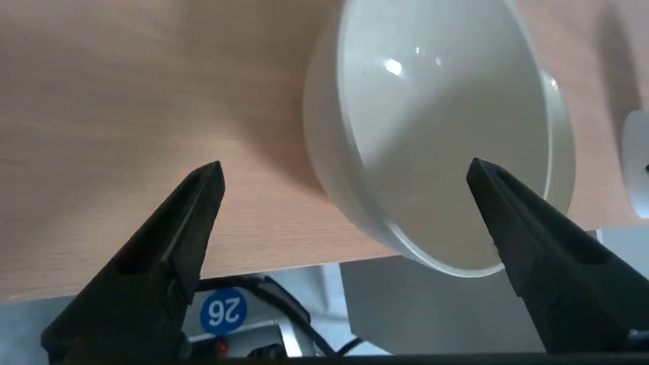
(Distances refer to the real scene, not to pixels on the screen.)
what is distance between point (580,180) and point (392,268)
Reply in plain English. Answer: The vector from point (580,180) to point (392,268) has a length of 50.5 cm.
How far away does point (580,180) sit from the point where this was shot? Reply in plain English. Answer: The distance from the camera to point (580,180) comes out to 31.2 cm.
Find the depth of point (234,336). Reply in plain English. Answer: The depth of point (234,336) is 65.8 cm.
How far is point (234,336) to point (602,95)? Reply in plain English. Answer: The estimated distance from point (602,95) to point (234,336) is 69.9 cm.
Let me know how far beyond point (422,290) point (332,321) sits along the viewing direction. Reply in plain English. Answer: The distance from the camera to point (332,321) exceeds that to point (422,290) by 38.0 cm.
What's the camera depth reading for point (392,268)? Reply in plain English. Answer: The estimated depth of point (392,268) from the camera is 77.1 cm.
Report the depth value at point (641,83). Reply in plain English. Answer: Point (641,83) is at a depth of 47.8 cm.
